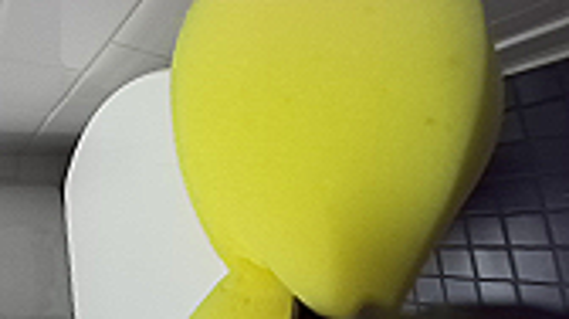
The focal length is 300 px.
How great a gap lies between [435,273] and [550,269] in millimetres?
147

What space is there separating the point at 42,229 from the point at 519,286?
778mm

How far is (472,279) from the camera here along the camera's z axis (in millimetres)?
456

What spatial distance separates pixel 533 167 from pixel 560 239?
0.322 feet

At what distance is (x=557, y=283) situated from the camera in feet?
1.286

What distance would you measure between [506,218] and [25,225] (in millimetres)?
779

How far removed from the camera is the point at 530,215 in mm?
412

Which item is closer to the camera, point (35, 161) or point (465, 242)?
point (465, 242)

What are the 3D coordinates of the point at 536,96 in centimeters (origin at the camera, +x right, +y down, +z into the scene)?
(36.0, -9.0, 40.5)

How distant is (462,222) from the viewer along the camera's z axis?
46.8 cm

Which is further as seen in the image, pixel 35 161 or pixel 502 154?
pixel 35 161

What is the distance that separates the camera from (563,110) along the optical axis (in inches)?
15.29

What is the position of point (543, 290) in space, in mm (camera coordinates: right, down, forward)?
(366, 175, 402)

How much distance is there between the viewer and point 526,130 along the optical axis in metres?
0.413

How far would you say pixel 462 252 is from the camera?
0.466 metres

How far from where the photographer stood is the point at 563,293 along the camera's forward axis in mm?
387

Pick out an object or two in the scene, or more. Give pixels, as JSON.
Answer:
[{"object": "sponge", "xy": [330, 144]}, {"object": "white lid", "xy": [127, 212]}]
